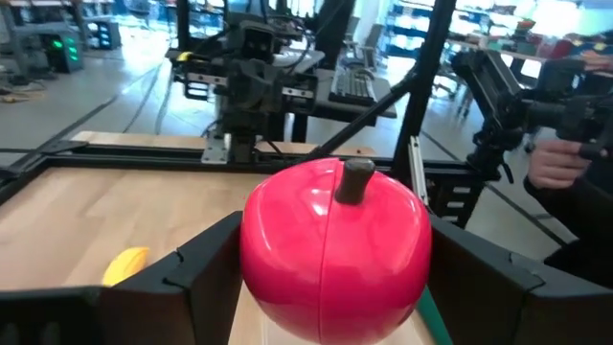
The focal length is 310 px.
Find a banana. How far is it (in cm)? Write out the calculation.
Pixel: (128, 264)
Opposite edges: (104, 276), (147, 252)
Apparent span = sqrt((147 - 104)**2 + (276 - 252)**2) = 49 px
True span ~ 5.6 cm
Distance from the camera = focal length * true span / apparent span = 310 * 5.6 / 49 = 35.4 cm
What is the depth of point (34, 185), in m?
0.53
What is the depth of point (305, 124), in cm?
103.1
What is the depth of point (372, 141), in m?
1.01
